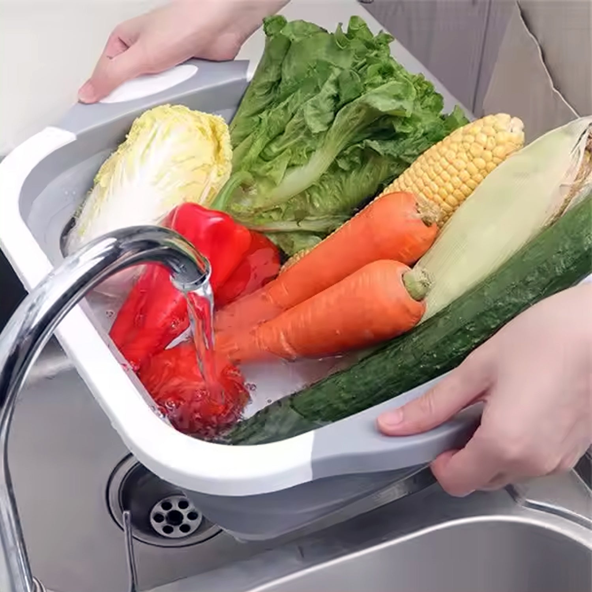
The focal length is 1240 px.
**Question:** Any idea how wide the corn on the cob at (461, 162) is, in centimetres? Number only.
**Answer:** 4.4

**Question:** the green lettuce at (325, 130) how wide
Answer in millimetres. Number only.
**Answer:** 197

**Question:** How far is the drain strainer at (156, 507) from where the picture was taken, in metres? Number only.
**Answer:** 1.062

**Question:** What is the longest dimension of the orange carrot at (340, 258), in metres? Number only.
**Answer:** 0.189

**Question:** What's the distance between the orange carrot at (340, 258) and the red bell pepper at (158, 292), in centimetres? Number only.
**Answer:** 14.4

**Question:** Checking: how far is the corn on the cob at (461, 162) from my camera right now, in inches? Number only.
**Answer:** 37.5

